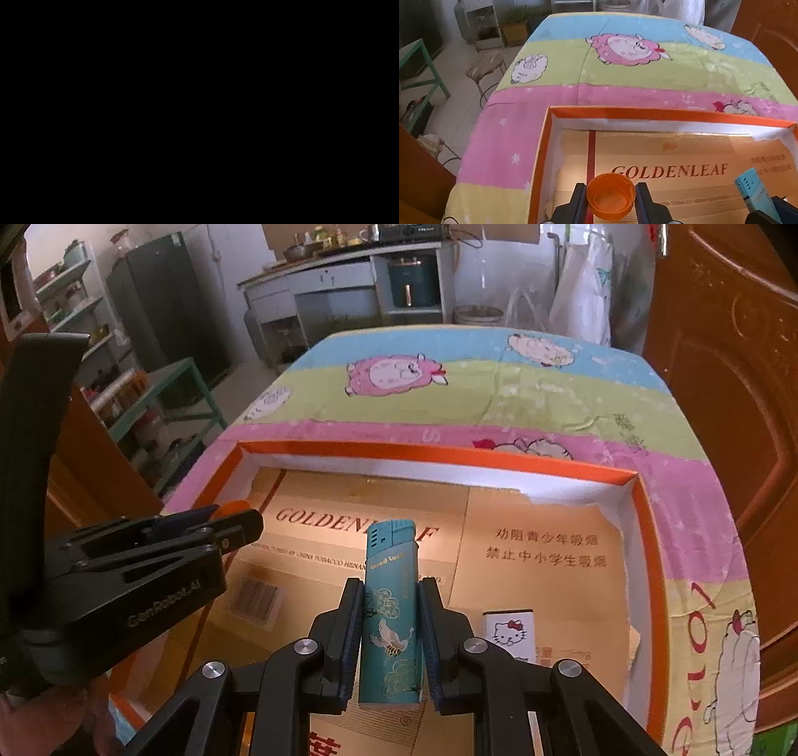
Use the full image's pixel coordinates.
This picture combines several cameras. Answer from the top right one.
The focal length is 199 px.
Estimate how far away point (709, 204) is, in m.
0.148
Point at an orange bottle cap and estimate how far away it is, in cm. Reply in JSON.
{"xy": [610, 196], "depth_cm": 12.2}
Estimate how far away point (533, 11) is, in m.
1.370
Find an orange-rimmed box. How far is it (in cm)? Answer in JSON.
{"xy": [672, 116], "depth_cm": 17.2}
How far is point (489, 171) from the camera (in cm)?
15.4
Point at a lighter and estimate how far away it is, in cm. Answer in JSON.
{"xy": [754, 191], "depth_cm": 11.3}
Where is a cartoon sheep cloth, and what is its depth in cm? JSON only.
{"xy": [630, 67], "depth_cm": 25.7}
